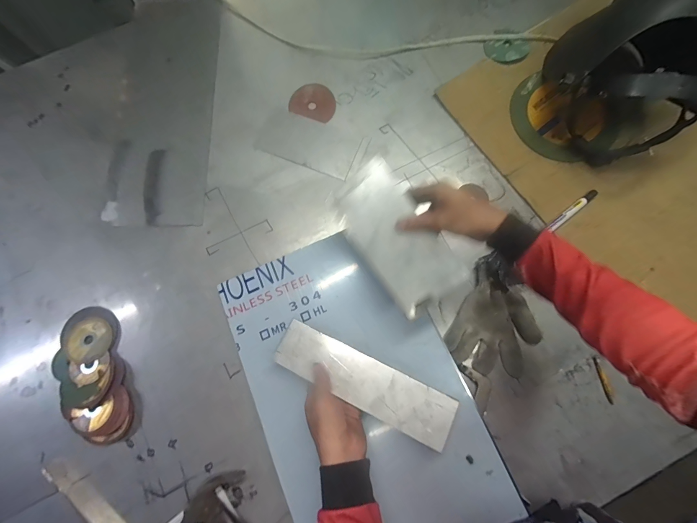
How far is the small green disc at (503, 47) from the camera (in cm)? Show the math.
Edge pixels: (483, 46), (530, 47)
Real size ≈ 10.1 cm
Size in the image = √((530 - 483)² + (47 - 46)²) = 47 px
Focal length ≈ 310 px
Depth = focal length · real size / size in the image = 310 · 10.1 / 47 = 66.6 cm
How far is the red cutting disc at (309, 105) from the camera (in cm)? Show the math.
Edge pixels: (291, 95), (335, 110)
Real size ≈ 9.8 cm
Size in the image = √((335 - 291)² + (110 - 95)²) = 46 px
Depth = focal length · real size / size in the image = 310 · 9.8 / 46 = 66.0 cm
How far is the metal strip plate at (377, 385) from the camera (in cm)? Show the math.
Edge pixels: (280, 341), (450, 427)
Real size ≈ 28.1 cm
Size in the image = √((450 - 280)² + (427 - 341)²) = 191 px
Depth = focal length · real size / size in the image = 310 · 28.1 / 191 = 45.6 cm
